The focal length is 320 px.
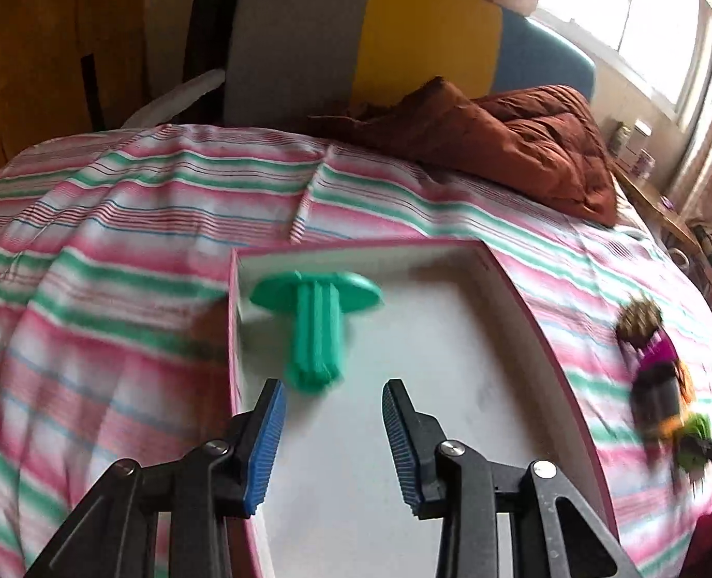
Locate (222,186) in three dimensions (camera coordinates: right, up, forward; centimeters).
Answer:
(-12.9, 10.2, 28.3)

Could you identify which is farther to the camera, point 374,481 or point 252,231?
point 252,231

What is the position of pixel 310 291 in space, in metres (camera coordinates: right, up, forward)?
(-0.024, -0.001, 0.166)

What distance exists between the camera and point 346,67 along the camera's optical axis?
71.2 centimetres

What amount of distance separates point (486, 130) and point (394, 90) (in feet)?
1.85

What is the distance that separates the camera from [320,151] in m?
0.34

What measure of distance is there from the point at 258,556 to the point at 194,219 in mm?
245

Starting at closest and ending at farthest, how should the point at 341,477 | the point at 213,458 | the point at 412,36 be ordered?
the point at 213,458, the point at 341,477, the point at 412,36

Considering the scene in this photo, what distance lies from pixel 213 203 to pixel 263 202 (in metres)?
0.05

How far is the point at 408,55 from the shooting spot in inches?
26.58

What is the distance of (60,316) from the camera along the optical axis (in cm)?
16.3

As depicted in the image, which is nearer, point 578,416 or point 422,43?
point 578,416

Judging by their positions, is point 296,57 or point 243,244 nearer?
point 243,244

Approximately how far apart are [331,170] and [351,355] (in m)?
0.21

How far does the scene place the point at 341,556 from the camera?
11.0 centimetres

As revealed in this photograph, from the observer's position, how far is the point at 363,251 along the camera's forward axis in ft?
0.70

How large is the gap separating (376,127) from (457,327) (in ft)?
0.82

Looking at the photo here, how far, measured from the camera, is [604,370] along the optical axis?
21.8cm

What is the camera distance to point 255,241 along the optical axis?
23.7 centimetres

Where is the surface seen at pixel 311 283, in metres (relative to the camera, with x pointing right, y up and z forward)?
(-0.023, 0.003, 0.168)

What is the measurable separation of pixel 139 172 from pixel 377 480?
375mm

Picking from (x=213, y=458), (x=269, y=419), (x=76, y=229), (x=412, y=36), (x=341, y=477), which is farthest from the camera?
(x=412, y=36)

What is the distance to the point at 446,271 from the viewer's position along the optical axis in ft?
0.78
